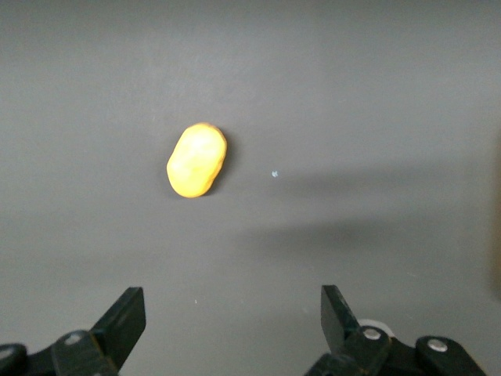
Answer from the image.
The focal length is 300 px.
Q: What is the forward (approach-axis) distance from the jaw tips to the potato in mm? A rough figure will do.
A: 196 mm
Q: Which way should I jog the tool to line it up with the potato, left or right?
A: left
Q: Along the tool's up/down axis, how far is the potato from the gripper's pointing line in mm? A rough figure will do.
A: 81 mm up
